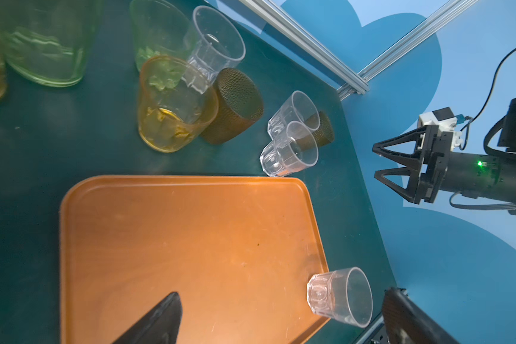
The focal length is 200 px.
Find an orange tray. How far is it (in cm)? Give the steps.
Pixel: (217, 239)
Opposite edges: (60, 259), (325, 259)
Apparent span = 325 − 60 = 265 px
Physical span ≈ 39.1 cm
Depth = focal length × physical span / apparent span = 200 × 39.1 / 265 = 29.5 cm
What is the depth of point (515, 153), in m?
0.253
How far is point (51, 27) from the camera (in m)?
0.167
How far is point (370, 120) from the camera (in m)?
0.740
